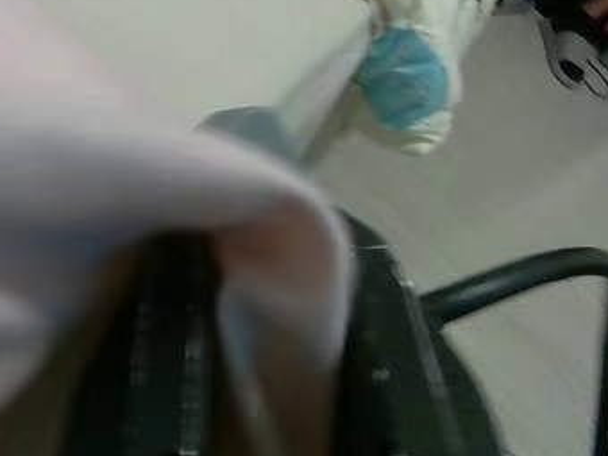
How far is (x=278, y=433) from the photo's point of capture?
0.08 metres

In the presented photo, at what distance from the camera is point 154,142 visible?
2.87 inches

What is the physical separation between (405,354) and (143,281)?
0.03 metres

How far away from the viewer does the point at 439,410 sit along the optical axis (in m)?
0.07

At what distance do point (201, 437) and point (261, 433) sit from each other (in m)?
0.01

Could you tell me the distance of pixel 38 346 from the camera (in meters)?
0.08

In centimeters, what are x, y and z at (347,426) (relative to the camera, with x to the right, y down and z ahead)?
(0.4, 2.0, 7.6)

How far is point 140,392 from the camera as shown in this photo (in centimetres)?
7.0

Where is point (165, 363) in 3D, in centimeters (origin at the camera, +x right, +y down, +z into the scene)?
(-1.4, 1.3, 7.1)

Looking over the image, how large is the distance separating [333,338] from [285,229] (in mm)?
12

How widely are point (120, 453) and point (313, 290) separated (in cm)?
2.4

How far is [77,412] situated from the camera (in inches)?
2.78

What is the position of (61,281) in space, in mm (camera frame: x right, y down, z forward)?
(-26, 6, 76)

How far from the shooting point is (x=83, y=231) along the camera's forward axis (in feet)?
0.24

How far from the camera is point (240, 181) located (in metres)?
0.07

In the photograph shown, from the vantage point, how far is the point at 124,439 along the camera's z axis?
0.220ft

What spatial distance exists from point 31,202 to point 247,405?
3.2 cm
